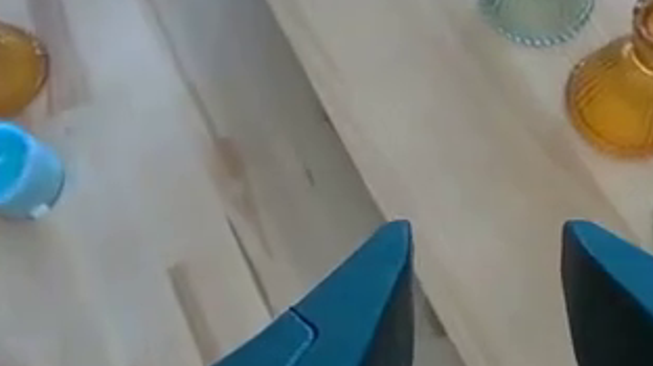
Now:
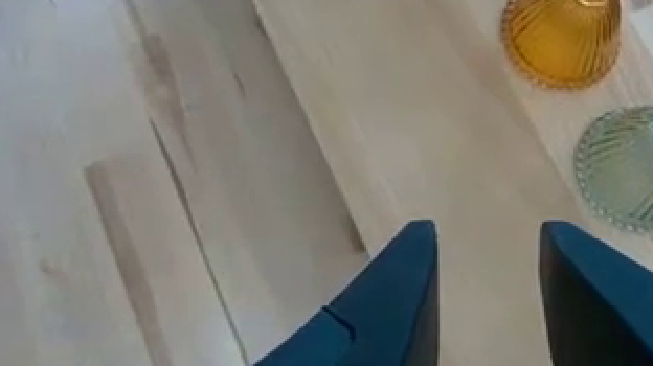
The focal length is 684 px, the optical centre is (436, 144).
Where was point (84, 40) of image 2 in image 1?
[161, 144]
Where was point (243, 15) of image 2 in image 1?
[309, 106]
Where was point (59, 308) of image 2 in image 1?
out of view
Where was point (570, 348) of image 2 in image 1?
on the gripper
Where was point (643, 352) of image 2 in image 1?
on the gripper
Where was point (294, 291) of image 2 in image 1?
out of view
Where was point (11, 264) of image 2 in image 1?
out of view
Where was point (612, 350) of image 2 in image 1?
on the gripper
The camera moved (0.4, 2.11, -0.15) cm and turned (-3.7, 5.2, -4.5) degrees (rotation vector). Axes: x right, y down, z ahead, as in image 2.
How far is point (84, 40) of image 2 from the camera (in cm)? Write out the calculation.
In image 1: (161, 144)
Lens distortion: small
With the camera's turn undone = (161, 144) rotated by (3.7, -5.2, 4.5) degrees = (88, 74)
Shift in y = 74 - 40 = 34 px
Pixels from centre = 74 - 144 = -70 px
Depth = (focal length · move down - pixels from centre · move ahead) / shift = (684 · 2.11 - (-70) · (-0.15)) / 34 = (1443.24 - 10.5) / 34 = 1432.74 / 34 = 42.1 cm
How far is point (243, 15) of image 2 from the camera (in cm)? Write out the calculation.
In image 1: (309, 106)
Lens distortion: small
With the camera's turn undone = (309, 106) rotated by (3.7, -5.2, 4.5) degrees = (248, 48)
Shift in y = 48 - 15 = 33 px
Pixels from centre = 48 - 144 = -96 px
Depth = (focal length · move down - pixels from centre · move ahead) / shift = (684 · 2.11 - (-96) · (-0.15)) / 33 = (1443.24 - 14.4) / 33 = 1428.84 / 33 = 43.3 cm
